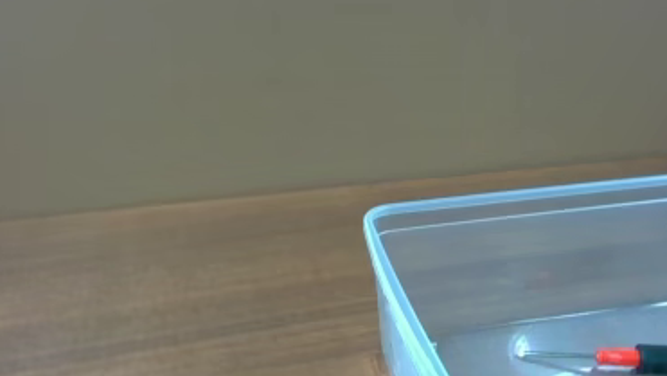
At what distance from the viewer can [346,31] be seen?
57.9 cm

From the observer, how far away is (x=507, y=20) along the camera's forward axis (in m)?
0.60

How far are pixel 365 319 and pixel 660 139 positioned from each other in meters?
0.48

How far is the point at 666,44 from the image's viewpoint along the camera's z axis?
2.098 ft

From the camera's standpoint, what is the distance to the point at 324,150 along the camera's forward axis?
62.0 centimetres

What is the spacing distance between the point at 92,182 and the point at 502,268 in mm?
424

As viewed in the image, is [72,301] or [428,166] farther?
[428,166]

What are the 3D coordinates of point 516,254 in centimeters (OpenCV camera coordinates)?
(11.2, 4.1, 35.3)

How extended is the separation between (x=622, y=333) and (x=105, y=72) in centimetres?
48.7

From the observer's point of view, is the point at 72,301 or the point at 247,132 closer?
the point at 72,301

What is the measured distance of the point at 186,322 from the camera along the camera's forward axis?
415 millimetres

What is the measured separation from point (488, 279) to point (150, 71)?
377mm

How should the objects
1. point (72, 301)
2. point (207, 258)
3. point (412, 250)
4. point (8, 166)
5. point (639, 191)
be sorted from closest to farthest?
point (412, 250)
point (639, 191)
point (72, 301)
point (207, 258)
point (8, 166)

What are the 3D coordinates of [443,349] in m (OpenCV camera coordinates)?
(0.070, 0.104, 0.366)

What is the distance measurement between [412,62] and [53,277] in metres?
0.39

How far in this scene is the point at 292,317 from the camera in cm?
41.7

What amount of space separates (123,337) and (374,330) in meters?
0.18

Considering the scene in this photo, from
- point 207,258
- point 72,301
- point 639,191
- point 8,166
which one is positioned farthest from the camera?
point 8,166

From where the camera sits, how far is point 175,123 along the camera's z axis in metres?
0.58

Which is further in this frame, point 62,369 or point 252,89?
point 252,89

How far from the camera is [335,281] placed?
459 millimetres

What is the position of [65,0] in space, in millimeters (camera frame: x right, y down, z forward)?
(-236, -163, 529)

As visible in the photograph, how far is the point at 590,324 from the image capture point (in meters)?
0.38
